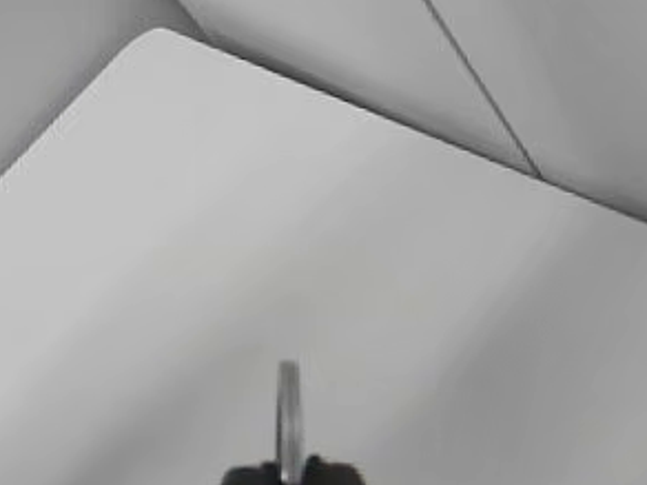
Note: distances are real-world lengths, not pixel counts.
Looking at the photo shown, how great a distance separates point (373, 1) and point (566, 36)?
0.387 ft

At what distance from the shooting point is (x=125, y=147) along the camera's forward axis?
0.646 metres

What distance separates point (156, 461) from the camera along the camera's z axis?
0.437 metres

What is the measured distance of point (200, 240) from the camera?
1.730ft

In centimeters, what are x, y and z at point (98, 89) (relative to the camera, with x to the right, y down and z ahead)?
(-14.9, -10.1, 72.4)

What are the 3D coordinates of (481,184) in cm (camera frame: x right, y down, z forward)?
(6.1, -2.2, 42.5)

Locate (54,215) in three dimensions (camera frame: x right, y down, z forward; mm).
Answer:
(-160, -16, 645)

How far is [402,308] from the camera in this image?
0.408 metres

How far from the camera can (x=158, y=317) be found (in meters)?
0.506

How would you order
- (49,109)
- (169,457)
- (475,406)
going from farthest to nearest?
(49,109) → (169,457) → (475,406)

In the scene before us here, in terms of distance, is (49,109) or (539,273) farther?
(49,109)

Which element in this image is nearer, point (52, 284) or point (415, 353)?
point (415, 353)

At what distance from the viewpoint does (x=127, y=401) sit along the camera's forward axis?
0.478m

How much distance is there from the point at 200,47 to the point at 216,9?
0.082ft

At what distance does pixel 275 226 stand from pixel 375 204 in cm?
5.7

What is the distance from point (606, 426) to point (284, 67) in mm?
358

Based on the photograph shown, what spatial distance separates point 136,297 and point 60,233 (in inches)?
4.59

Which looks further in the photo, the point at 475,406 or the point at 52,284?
the point at 52,284

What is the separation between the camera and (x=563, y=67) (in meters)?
0.330

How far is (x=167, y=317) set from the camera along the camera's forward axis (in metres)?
0.501

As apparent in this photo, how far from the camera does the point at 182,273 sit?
518 mm

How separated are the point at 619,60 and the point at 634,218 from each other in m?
0.084

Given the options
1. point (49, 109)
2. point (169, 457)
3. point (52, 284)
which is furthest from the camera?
point (49, 109)
